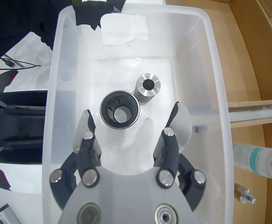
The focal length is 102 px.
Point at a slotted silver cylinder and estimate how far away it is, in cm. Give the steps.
Position in the image: (147, 88)
Edges: (138, 77), (154, 96)
Size in pixels = √((154 − 138)² + (96 − 77)²) = 25 px
Actual size ≈ 3.7 cm
Distance = focal length × actual size ÷ size in pixels = 102 × 3.7 ÷ 25 = 15.1 cm
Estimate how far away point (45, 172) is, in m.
0.092
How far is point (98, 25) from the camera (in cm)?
14.2
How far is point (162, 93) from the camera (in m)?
0.207
